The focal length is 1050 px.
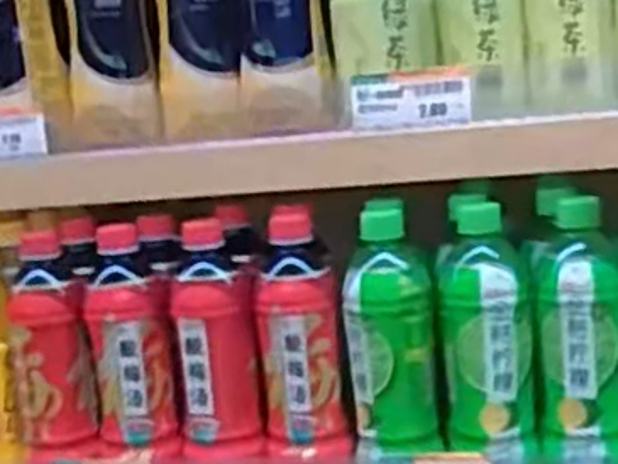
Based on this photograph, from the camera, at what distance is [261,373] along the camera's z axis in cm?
80.2

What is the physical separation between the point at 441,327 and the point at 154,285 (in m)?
0.221

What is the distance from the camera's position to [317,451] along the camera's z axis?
0.791 metres

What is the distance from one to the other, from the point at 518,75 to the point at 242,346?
0.953 feet

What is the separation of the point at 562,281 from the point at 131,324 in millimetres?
321

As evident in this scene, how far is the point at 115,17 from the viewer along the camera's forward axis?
0.764 m

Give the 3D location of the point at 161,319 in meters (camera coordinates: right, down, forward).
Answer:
(-0.114, 0.067, 0.810)

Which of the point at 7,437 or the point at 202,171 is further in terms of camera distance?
the point at 7,437

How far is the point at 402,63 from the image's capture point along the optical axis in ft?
2.405

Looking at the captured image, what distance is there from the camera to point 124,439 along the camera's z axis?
0.815 meters

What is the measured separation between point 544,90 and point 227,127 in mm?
234

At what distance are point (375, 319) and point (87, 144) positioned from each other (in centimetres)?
24.6

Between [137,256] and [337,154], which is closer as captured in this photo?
[337,154]

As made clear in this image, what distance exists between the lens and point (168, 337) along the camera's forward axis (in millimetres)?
816

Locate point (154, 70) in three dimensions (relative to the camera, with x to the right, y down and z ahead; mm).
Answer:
(-114, -119, 777)

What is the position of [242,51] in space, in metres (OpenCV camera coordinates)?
(-0.048, -0.130, 0.763)

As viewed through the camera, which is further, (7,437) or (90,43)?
(7,437)

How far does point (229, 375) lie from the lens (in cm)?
80.1

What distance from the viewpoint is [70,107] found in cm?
78.4

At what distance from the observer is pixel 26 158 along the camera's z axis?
789 millimetres

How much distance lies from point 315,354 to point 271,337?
0.115 ft
